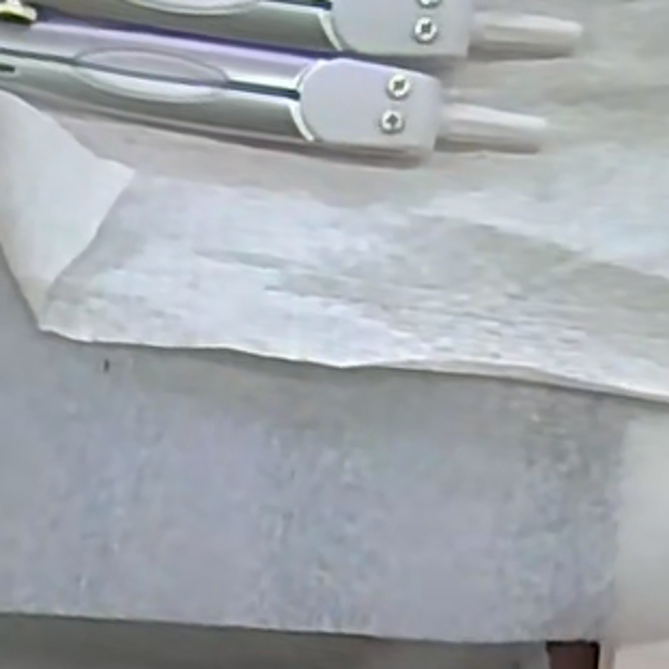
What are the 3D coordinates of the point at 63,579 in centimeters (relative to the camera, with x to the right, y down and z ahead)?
(-3.9, 3.6, 17.7)

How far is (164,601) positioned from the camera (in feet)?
0.59

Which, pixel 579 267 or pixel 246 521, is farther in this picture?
pixel 579 267

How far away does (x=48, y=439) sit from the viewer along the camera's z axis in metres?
0.19

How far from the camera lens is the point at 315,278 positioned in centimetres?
20.6

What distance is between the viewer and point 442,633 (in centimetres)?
19.3

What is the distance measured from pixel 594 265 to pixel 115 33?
0.09m

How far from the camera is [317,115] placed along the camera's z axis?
8.34 inches

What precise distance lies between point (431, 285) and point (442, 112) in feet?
0.10

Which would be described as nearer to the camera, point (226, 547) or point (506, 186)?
point (226, 547)

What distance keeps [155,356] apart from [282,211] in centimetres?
3.5

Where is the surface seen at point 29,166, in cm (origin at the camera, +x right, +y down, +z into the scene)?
(-5.1, -2.8, 20.4)

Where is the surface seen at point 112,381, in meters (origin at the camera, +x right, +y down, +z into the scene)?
(-0.035, 0.008, 0.195)

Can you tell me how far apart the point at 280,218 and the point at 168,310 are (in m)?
0.03

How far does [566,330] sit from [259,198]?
0.190 ft

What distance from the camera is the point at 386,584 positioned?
0.19 metres

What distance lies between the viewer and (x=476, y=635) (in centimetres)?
19.5

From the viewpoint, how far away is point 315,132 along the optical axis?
213 mm

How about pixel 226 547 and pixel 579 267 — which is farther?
pixel 579 267

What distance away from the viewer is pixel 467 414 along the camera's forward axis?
210 millimetres

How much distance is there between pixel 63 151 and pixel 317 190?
44mm
